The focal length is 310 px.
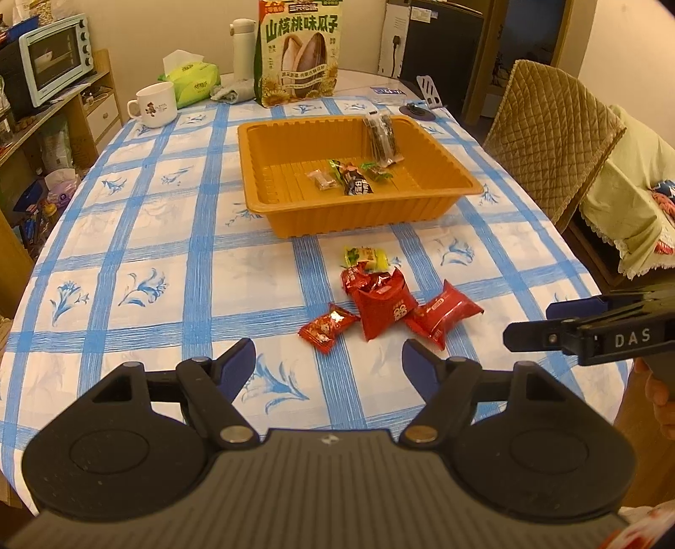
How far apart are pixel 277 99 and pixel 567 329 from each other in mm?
669

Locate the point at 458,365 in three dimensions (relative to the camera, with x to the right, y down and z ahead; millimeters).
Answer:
(41, 31, 90)

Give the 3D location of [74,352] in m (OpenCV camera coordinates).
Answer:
(-0.261, 0.087, 0.235)

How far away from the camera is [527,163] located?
827mm

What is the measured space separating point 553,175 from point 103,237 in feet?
3.529

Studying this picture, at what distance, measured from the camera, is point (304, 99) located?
650mm

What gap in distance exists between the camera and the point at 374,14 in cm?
101.2

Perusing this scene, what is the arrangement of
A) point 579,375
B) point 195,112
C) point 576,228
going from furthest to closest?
point 576,228 → point 195,112 → point 579,375

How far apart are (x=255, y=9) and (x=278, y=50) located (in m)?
0.776

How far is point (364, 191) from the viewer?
1.297 ft

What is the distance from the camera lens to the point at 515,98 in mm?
794

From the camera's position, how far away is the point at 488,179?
48.5 centimetres

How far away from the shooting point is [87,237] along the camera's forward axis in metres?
0.338

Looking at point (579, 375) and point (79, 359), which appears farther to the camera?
point (579, 375)

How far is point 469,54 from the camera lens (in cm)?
89.8

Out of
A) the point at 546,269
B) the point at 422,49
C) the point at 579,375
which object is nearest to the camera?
the point at 579,375

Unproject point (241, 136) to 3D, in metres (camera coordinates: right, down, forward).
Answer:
(-0.118, -0.176, 0.386)

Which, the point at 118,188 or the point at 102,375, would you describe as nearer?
the point at 102,375

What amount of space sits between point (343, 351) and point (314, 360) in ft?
0.086

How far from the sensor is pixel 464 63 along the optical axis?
3.040 ft

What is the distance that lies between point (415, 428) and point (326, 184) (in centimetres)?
37.5

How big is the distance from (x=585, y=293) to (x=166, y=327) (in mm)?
517
